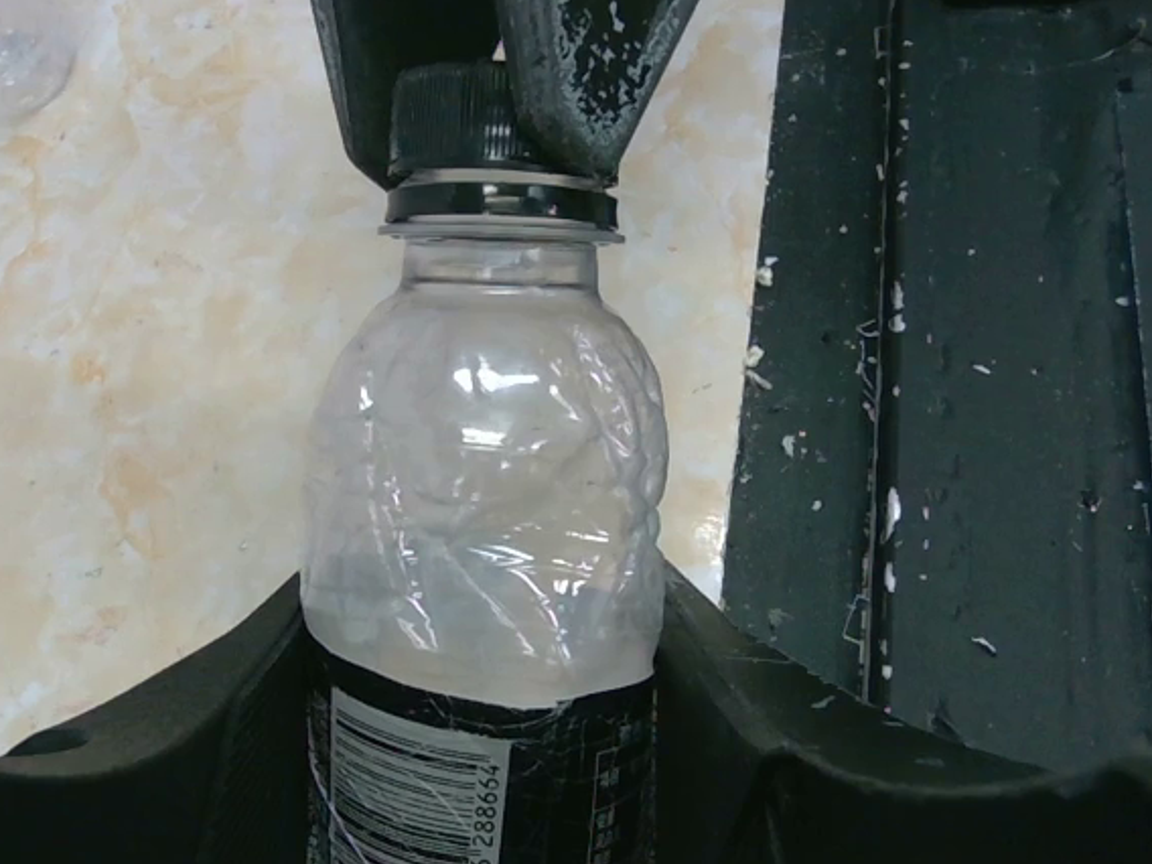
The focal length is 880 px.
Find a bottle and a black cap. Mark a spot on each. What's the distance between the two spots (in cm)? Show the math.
Bottle: pixel (483, 568), depth ~ 10.0 cm
Black cap: pixel (453, 108), depth ~ 10.5 cm
Gap across the image ~ 5.5 cm
Depth gap = 10.5 - 10.0 = 0.5 cm
Straight-line distance = sqrt(gap across the image**2 + depth gap**2) = sqrt(5.5**2 + 0.5**2) = 5.5 cm
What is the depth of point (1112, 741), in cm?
19.9
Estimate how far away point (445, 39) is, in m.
0.122
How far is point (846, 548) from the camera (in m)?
0.242
